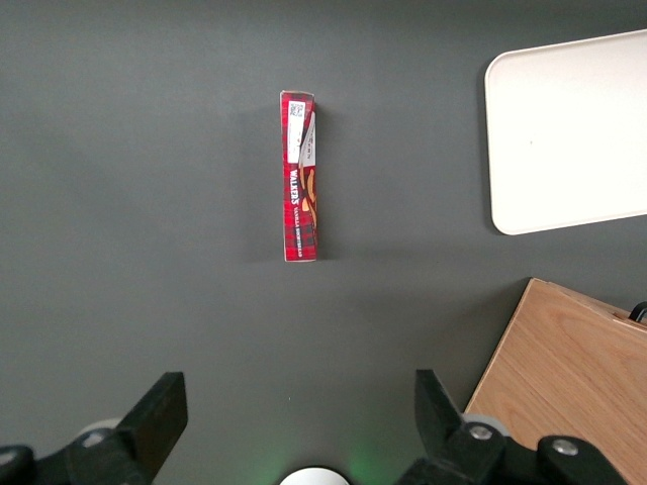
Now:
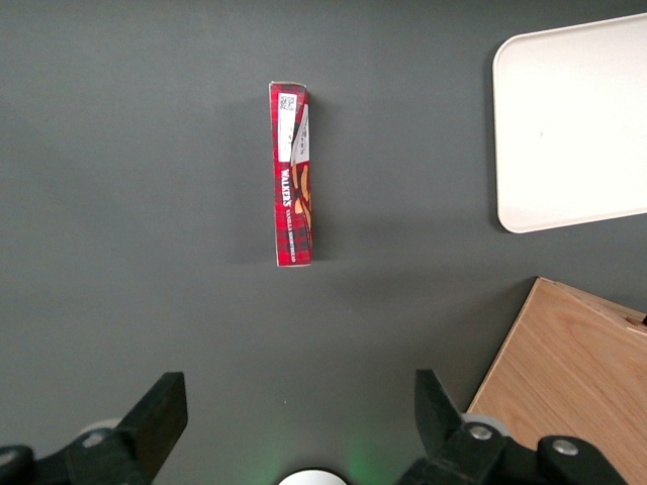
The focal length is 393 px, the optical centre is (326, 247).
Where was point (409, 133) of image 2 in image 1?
[408, 141]
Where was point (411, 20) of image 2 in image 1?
[410, 38]
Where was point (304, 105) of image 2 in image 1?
[312, 112]
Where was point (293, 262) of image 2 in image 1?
[300, 257]
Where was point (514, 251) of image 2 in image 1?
[508, 252]
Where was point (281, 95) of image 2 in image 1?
[291, 103]
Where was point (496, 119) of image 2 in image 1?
[489, 128]
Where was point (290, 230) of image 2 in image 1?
[297, 227]
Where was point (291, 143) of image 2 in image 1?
[299, 147]
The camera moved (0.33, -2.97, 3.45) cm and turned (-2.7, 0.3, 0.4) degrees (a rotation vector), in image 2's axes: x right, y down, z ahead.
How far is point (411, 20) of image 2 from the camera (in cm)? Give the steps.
In image 1: (410, 38)
Lens distortion: small
With the camera's turn undone = (410, 38) rotated by (2.7, -0.3, -0.4) degrees = (409, 13)
Disparity in y = 13 - 20 = -7 px, too small to triangulate
Depth by eye ≈ 49.8 cm
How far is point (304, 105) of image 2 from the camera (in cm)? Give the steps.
In image 1: (312, 112)
Lens distortion: small
With the camera's turn undone = (312, 112) rotated by (2.7, -0.3, -0.4) degrees = (309, 91)
Disparity in y = 91 - 105 = -14 px
Pixels from centre = 91 - 247 = -156 px
Depth = (focal length · move down - pixels from centre · move ahead) / disparity = (393 · (-2.97) - (-156) · 3.45) / (-14) = (-1167.21 - (-538.2)) / (-14) = -629.01 / (-14) = 44.9 cm
